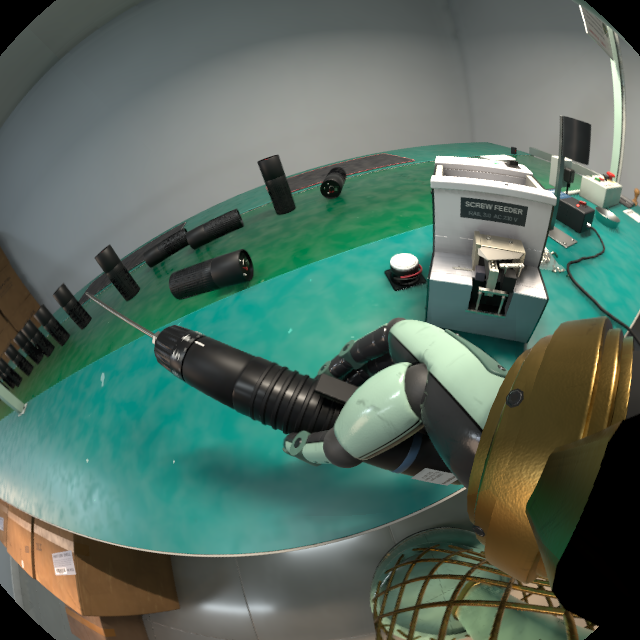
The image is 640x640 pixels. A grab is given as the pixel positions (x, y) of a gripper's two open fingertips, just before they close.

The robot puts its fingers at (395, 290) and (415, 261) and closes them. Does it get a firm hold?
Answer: Yes

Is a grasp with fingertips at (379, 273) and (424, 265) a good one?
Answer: Yes

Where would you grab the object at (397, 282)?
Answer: [[384, 278], [421, 267]]

